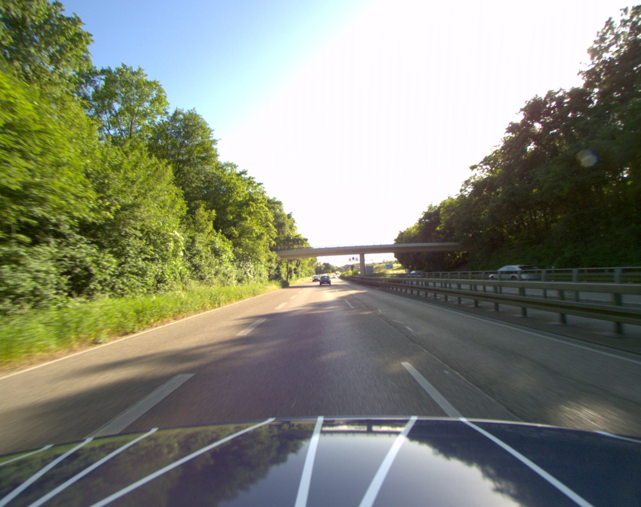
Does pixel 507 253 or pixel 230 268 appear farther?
pixel 507 253

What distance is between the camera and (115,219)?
13076mm

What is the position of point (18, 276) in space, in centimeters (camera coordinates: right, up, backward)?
(-880, -69, -806)

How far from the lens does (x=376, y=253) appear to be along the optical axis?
166 feet

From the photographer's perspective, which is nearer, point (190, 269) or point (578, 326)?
point (578, 326)

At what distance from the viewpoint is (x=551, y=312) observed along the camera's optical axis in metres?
6.72

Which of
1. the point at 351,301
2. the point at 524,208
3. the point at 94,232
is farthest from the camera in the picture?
the point at 524,208

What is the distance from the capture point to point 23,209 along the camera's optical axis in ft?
24.6

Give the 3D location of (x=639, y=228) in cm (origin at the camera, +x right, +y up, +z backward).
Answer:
(2323, 177, -2034)

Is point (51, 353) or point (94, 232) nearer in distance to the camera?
point (51, 353)

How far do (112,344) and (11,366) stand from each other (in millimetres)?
2337

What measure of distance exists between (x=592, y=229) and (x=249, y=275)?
30.4m

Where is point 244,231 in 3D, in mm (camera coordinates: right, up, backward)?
(-8156, 2242, -30123)

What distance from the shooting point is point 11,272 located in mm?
8081

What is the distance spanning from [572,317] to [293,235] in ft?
175

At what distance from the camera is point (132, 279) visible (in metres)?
11.8

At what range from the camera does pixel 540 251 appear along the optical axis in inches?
1186

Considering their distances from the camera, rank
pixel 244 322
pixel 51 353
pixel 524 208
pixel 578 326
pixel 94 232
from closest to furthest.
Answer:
pixel 51 353, pixel 578 326, pixel 244 322, pixel 94 232, pixel 524 208

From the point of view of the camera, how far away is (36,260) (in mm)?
8549

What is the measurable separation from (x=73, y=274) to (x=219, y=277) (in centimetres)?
1136

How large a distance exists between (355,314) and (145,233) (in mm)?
12241

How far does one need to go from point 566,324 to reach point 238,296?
16.1 metres

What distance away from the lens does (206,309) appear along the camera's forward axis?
13165 mm
